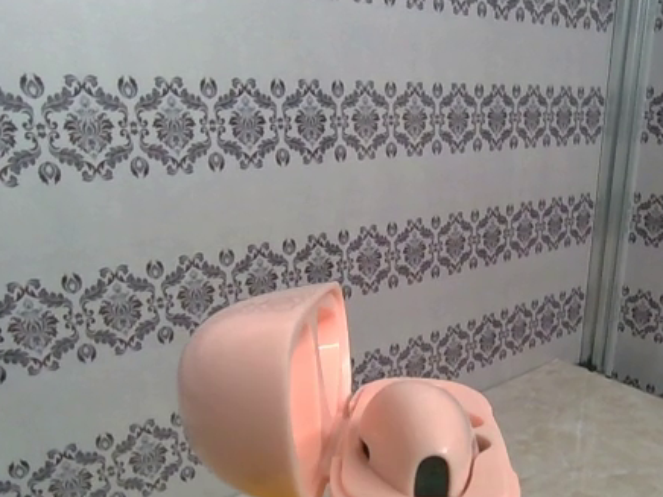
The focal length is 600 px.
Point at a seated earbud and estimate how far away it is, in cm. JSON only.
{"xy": [415, 429], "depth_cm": 6.1}
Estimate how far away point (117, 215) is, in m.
0.443
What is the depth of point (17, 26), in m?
0.375
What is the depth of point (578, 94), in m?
0.744
